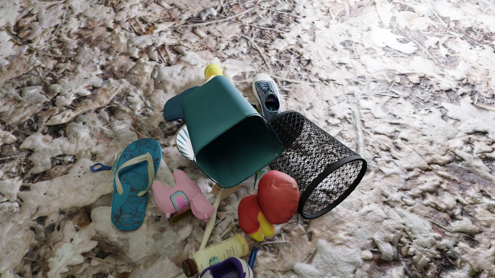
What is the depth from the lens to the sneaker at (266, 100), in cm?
119.0
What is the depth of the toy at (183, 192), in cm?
90.1
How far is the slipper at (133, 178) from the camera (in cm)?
98.8
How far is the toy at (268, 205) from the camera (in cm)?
88.0
